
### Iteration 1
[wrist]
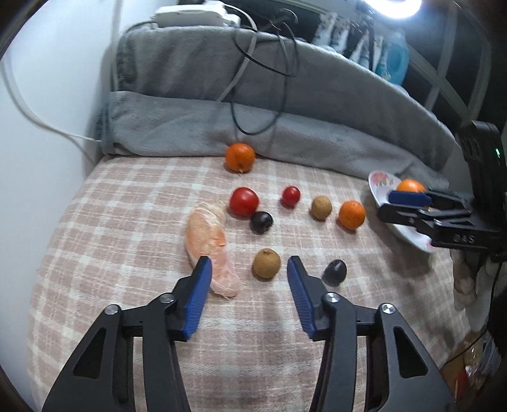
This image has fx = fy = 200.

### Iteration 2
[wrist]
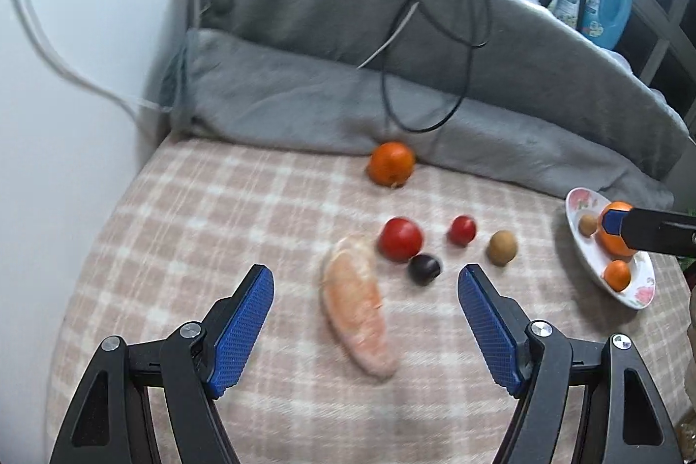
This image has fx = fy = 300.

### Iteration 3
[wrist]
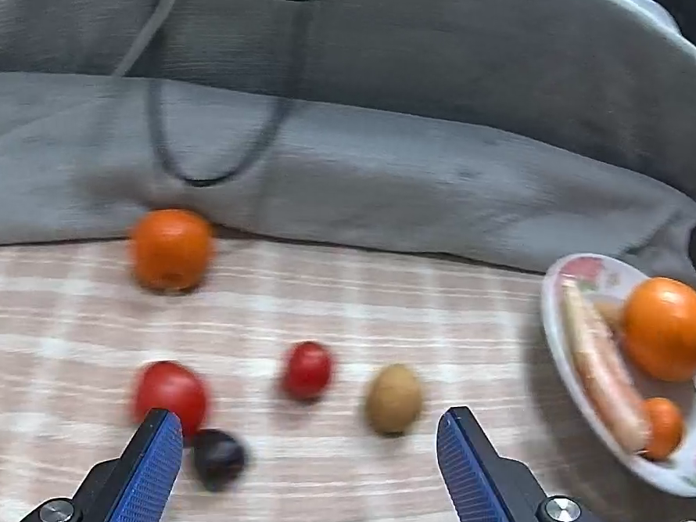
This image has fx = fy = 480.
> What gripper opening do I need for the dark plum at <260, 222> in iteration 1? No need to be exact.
23 millimeters.
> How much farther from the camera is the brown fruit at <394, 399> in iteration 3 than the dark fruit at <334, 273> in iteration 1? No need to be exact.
32 millimeters.
